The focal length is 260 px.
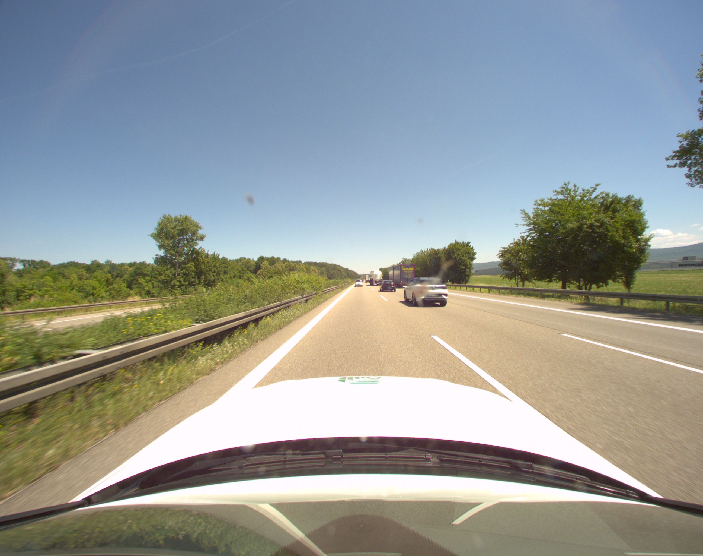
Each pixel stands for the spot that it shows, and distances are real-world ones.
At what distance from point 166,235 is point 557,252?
4581cm

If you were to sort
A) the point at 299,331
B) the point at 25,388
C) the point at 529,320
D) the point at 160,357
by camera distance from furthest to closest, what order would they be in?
1. the point at 529,320
2. the point at 299,331
3. the point at 160,357
4. the point at 25,388

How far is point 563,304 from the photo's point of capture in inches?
573

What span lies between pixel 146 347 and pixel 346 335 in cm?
433

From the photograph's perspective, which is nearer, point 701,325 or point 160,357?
point 160,357

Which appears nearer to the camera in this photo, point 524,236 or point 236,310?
point 236,310

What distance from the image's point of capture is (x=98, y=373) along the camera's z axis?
3.12 meters

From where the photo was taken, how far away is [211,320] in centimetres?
562

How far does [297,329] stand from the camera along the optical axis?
27.0 ft

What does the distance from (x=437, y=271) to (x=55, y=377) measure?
2392 inches

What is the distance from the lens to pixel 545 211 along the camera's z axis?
24.7 metres

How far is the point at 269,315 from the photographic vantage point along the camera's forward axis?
958cm

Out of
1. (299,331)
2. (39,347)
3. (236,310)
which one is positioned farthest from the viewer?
(299,331)

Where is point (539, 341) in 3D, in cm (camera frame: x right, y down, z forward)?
(439, 152, 629)

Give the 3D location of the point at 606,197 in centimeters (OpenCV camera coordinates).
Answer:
(1948, -609, 2048)

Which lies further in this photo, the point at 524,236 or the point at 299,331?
the point at 524,236

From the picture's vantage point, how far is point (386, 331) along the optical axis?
25.2 ft

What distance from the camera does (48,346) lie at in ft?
10.1

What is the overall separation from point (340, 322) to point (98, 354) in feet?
22.5

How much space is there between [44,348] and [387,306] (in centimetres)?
1313

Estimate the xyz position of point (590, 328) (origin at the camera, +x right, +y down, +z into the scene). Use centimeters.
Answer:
(691, 152, 778)

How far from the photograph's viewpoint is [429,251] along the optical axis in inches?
2694

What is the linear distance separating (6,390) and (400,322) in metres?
8.23
